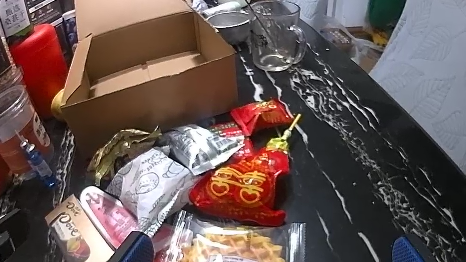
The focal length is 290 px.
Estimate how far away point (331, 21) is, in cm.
212.6
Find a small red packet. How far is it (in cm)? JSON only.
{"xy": [254, 117], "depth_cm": 36.4}
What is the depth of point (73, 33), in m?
0.435
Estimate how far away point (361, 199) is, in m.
0.305
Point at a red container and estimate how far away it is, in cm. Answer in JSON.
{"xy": [39, 55], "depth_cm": 33.3}
